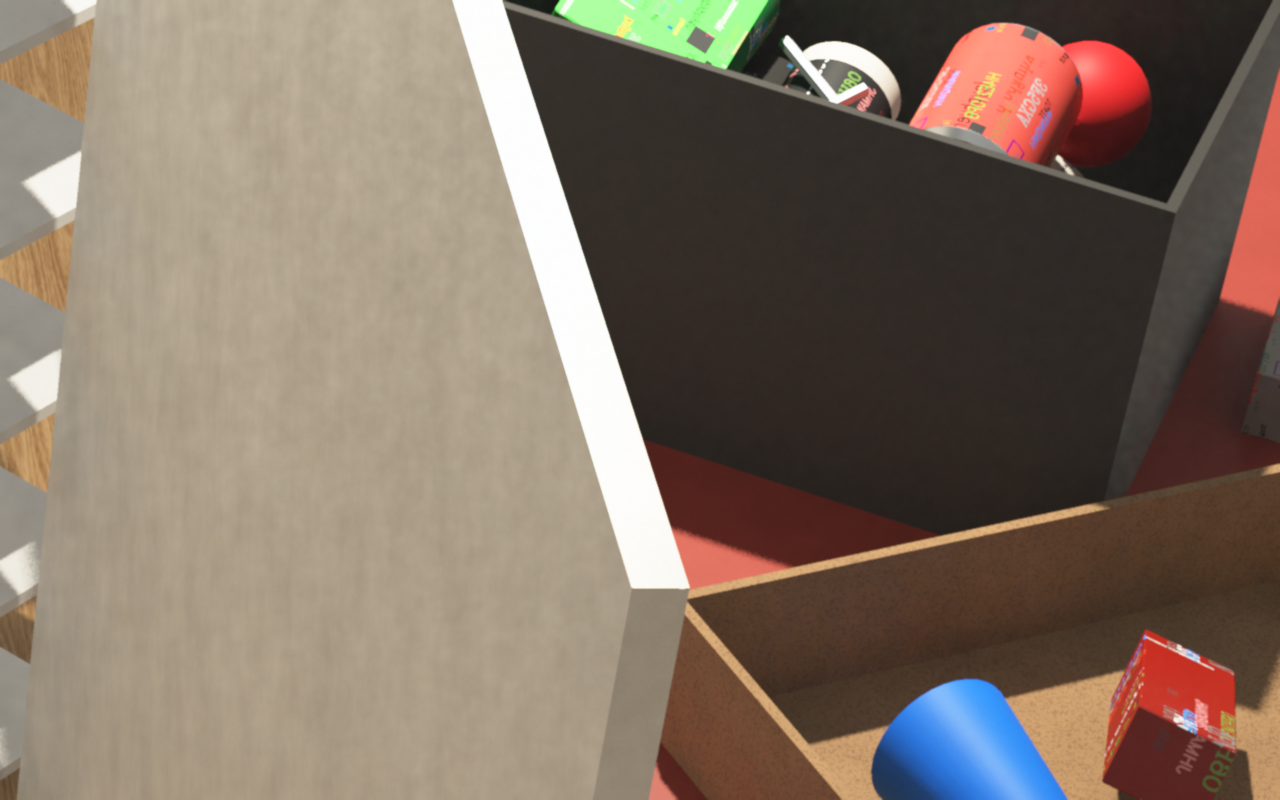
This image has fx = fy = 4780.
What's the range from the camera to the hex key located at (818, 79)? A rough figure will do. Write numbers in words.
Eight feet
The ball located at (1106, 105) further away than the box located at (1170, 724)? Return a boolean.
True
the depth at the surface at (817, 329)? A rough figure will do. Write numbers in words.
Eight feet
